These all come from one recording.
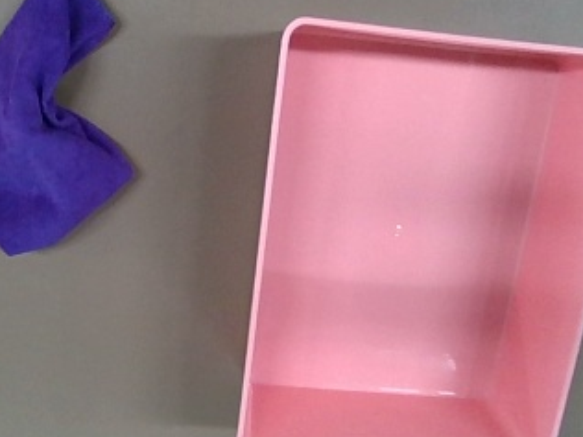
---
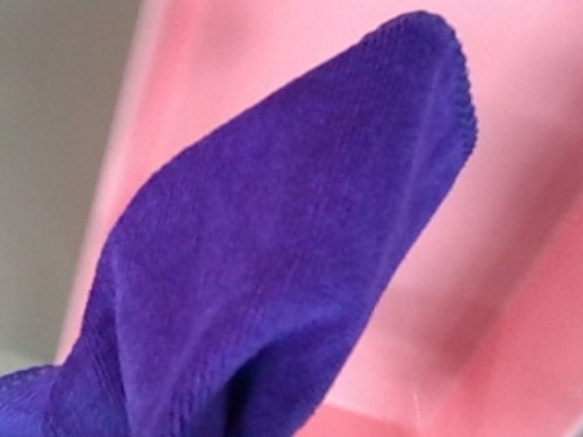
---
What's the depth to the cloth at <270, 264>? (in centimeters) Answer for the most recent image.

13.2

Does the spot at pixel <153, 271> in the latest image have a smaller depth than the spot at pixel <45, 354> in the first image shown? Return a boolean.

True

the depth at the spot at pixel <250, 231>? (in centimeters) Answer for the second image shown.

13.9

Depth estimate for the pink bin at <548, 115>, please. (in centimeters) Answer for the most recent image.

36.4

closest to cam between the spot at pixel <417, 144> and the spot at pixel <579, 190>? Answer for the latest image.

spot at pixel <417, 144>

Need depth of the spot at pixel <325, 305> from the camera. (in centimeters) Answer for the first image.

60.9

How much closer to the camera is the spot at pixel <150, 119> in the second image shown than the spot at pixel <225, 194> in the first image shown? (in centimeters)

23.4

